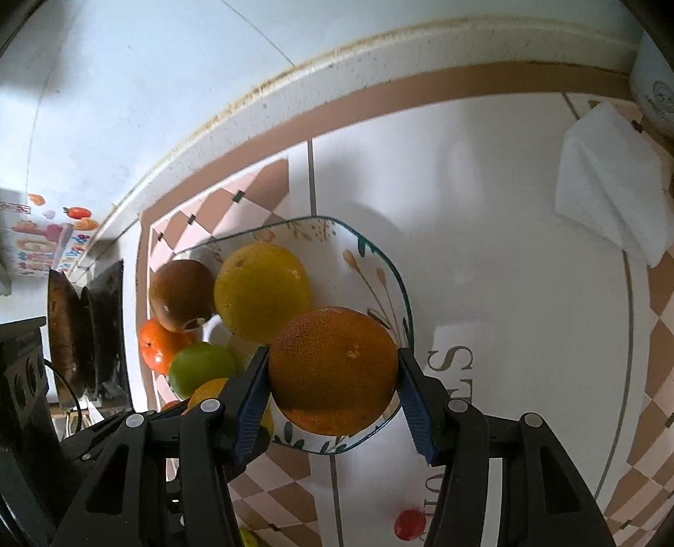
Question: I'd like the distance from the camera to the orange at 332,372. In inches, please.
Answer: 3.4 inches

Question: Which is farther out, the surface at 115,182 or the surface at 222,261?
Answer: the surface at 115,182

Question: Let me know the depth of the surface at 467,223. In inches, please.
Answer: 6.1 inches

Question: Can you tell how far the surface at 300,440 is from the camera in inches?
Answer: 6.3 inches

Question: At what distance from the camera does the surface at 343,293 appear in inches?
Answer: 7.0 inches

